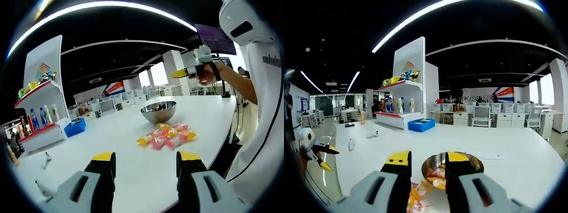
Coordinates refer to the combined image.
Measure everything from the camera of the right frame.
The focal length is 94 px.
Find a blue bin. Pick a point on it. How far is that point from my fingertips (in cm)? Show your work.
Where the fingertips would meet: pixel (438, 144), depth ≈ 12.8 cm
Blue bin: pixel (420, 124), depth ≈ 89.5 cm
Ahead = object depth - fingertip depth = 89.5 - 12.8 = 76.7 cm
Right of the fingertips ≈ -10.3 cm
Down from the fingertips ≈ 12.1 cm
Distance = sqrt(ahead^2 + right^2 + down^2) = sqrt(76.7^2 + (-10.3)^2 + 12.1^2) = 78.3 cm
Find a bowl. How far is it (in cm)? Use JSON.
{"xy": [432, 164], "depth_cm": 29.6}
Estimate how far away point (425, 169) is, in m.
0.261
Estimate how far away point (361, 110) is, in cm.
544.3
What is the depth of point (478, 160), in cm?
25.1
